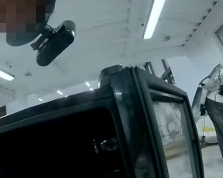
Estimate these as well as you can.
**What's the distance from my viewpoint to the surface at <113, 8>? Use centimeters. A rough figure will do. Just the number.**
203

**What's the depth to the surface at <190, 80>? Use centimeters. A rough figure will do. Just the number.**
360

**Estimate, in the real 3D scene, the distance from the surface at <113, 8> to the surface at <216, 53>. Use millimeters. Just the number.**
2546

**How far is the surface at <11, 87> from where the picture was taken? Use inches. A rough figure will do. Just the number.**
126

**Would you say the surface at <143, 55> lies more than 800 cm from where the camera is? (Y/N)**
N

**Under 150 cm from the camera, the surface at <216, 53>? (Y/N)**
N

